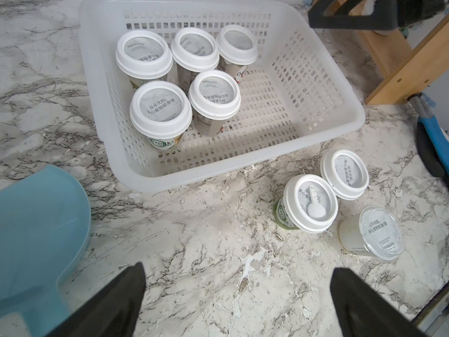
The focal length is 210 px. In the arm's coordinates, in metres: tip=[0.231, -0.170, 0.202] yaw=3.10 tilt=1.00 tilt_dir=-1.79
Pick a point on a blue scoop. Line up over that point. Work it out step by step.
Blue scoop: at (16, 241)
Going straight down, the gripper lands at: (195, 280)
Gap right in the image ≈ -0.197 m
Gap up in the image ≈ 0.034 m
Image right, in the arm's axes = (cos(yaw), sin(yaw)) = (cos(3.10), sin(3.10)) = (-0.999, 0.042)
Image up, in the arm's axes = (-sin(yaw), cos(yaw)) = (-0.042, -0.999)
Move = gap right * image right + gap up * image up = -0.197 * (-0.999, 0.042) + 0.034 * (-0.042, -0.999) = (0.195, -0.042) m
Target = tip + move = (0.231, -0.170) + (0.195, -0.042) = (0.426, -0.212) m
Length of the move = sqrt(0.195^2 + (-0.042)^2) = 0.199 m
Already lined up (within 0.02 m)? 0.199 >= 0.02, so no
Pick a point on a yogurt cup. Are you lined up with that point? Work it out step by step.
Yogurt cup: at (160, 113)
Going straight down, the gripper lands at: (195, 280)
Gap right in the image ≈ -0.066 m
Gap up in the image ≈ 0.157 m
Image right, in the arm's axes = (cos(yaw), sin(yaw)) = (cos(3.10), sin(3.10)) = (-0.999, 0.042)
Image up, in the arm's axes = (-sin(yaw), cos(yaw)) = (-0.042, -0.999)
Move = gap right * image right + gap up * image up = -0.066 * (-0.999, 0.042) + 0.157 * (-0.042, -0.999) = (0.059, -0.160) m
Target = tip + move = (0.231, -0.170) + (0.059, -0.160) = (0.290, -0.330) m
Length of the move = sqrt(0.059^2 + (-0.160)^2) = 0.171 m
Lined up (within 0.02 m)? 0.171 >= 0.02, so no
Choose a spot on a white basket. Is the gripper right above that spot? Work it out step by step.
White basket: at (300, 108)
Going straight down, the gripper lands at: (195, 280)
Gap right in the image ≈ 0.161 m
Gap up in the image ≈ 0.261 m
Image right, in the arm's axes = (cos(yaw), sin(yaw)) = (cos(3.10), sin(3.10)) = (-0.999, 0.042)
Image up, in the arm's axes = (-sin(yaw), cos(yaw)) = (-0.042, -0.999)
Move = gap right * image right + gap up * image up = 0.161 * (-0.999, 0.042) + 0.261 * (-0.042, -0.999) = (-0.172, -0.254) m
Target = tip + move = (0.231, -0.170) + (-0.172, -0.254) = (0.059, -0.424) m
Length of the move = sqrt((-0.172)^2 + (-0.254)^2) = 0.307 m
Lined up (within 0.02 m)? 0.307 >= 0.02, so no
